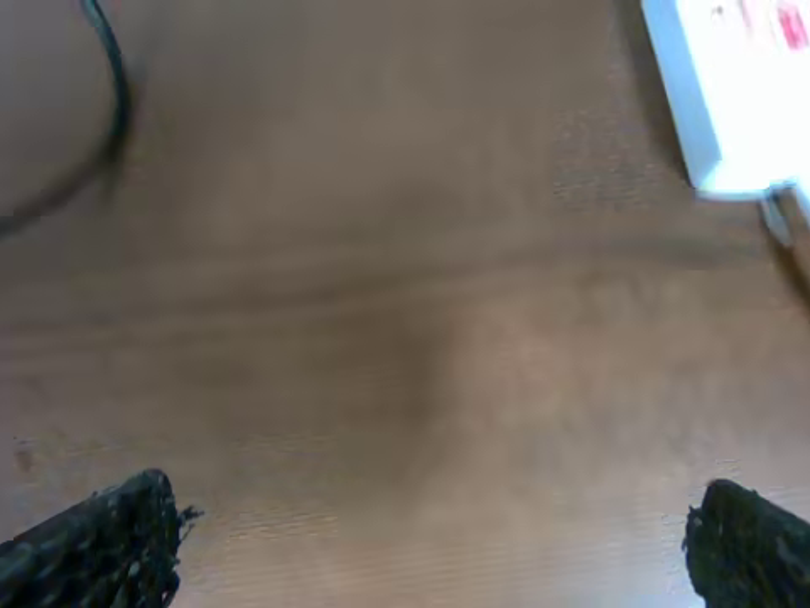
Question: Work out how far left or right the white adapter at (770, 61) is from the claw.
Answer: 11.0 cm right

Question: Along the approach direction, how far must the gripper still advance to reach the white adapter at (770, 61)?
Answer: 12.8 cm

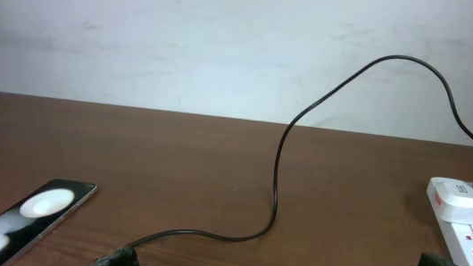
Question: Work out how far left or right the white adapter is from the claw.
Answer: 21.3 cm right

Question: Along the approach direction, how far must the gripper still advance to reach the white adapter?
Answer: 20.1 cm

